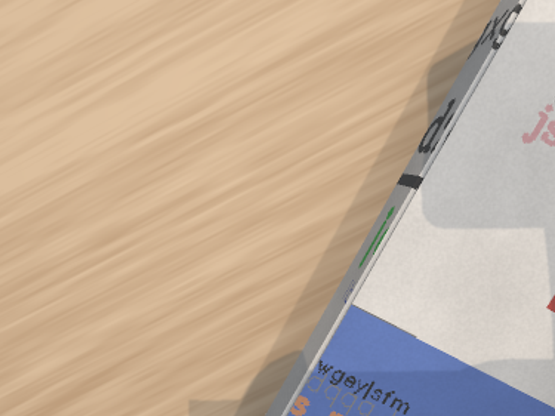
1. please estimate depth for pixel (397, 156)
a: 3.6 cm
b: 6.4 cm
c: 11.4 cm
c
2. What's the 3D distance the book at (530, 313) to pixel (397, 156)?
a: 4.8 cm
b: 22.8 cm
c: 10.5 cm
a
3. Give me the direct distance from pixel (197, 301) to pixel (452, 11).
a: 2.8 cm
b: 5.2 cm
c: 9.3 cm
c
4. Work out how far the book at (530, 313) is from the camera's viewpoint.
a: 22.7 cm
b: 10.4 cm
b
5. If I'm looking through this camera, how far away is pixel (197, 301)?
a: 11.9 cm
b: 3.4 cm
c: 6.3 cm
a
6. Find the depth of pixel (305, 96).
a: 2.7 cm
b: 1.3 cm
c: 11.3 cm
d: 5.5 cm
c
